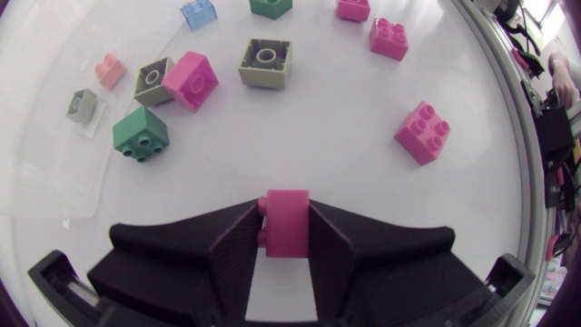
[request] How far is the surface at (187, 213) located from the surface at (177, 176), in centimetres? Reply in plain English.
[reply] A string stretched from the surface at (187, 213) to the surface at (177, 176) would measure 2.7 centimetres.
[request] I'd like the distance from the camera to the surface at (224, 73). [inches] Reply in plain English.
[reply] The surface at (224, 73) appears at a camera distance of 6.1 inches.
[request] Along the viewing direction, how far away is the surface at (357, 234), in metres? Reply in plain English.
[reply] From the lens, the surface at (357, 234) is about 0.049 metres away.
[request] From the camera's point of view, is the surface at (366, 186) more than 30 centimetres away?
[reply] no
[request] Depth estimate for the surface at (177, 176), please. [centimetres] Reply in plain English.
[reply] From where the picture was taken, the surface at (177, 176) is about 12.8 centimetres away.
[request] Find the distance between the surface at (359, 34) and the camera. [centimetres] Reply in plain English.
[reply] The surface at (359, 34) lies at roughly 16.5 centimetres from the camera.
